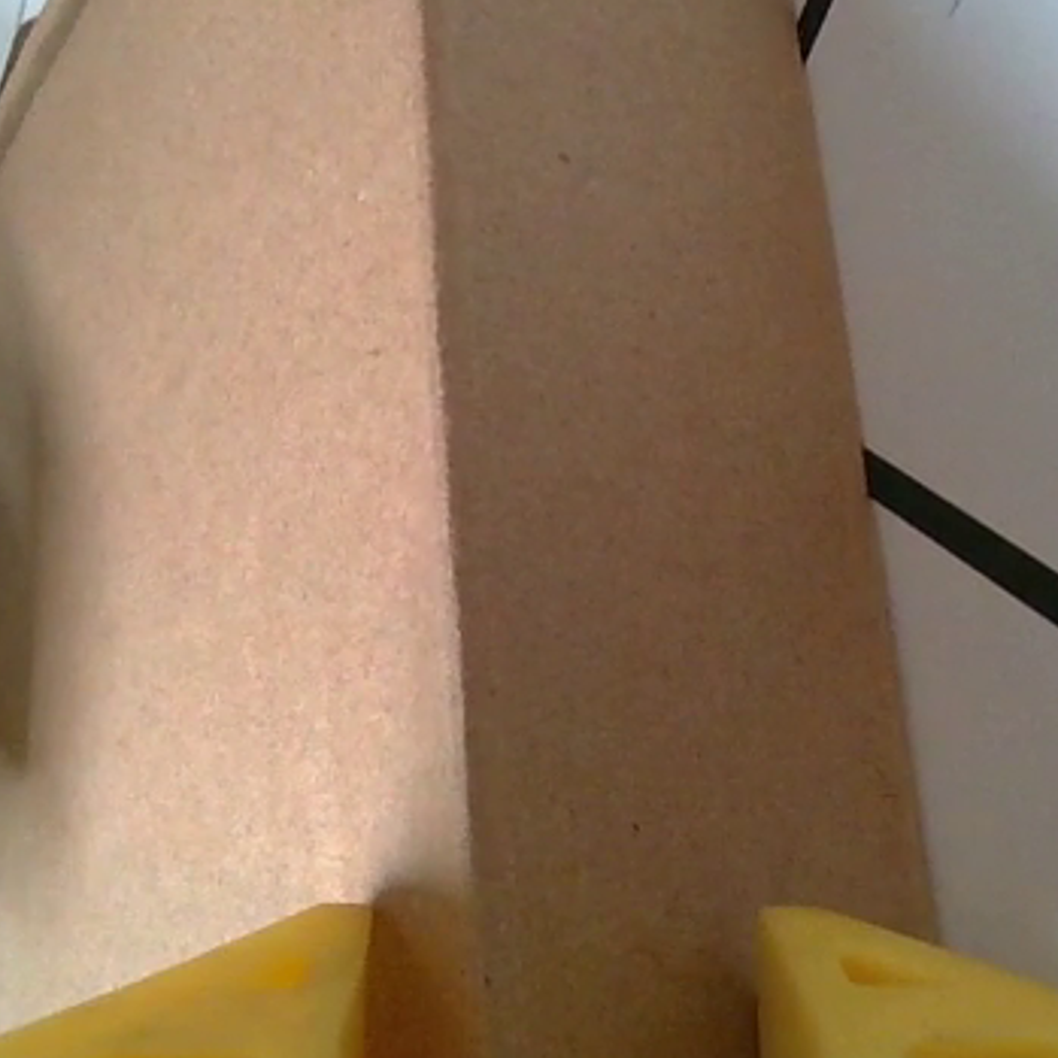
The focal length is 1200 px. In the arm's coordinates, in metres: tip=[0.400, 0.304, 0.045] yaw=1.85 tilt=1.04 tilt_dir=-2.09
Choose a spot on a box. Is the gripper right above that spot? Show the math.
Box: pixel (586, 462)
Going straight down, the gripper lands at: (583, 976)
Error right in the image ≈ 0.003 m
Error up in the image ≈ 0.041 m
Image right, in the arm's axes = (cos(yaw), sin(yaw)) = (cos(1.85), sin(1.85)) = (-0.276, 0.961)
Image up, in the arm's axes = (-sin(yaw), cos(yaw)) = (-0.961, -0.276)
Move = error right × image right + error up × image up = 0.003 × (-0.276, 0.961) + 0.041 × (-0.961, -0.276) = (-0.040, -0.008) m
Target = tip + move = (0.400, 0.304) + (-0.040, -0.008) = (0.360, 0.296) m
Length of the move = √((-0.040)² + (-0.008)²) = 0.041 m
Lined up (within 0.02 m)? 0.041 ≥ 0.02, so no
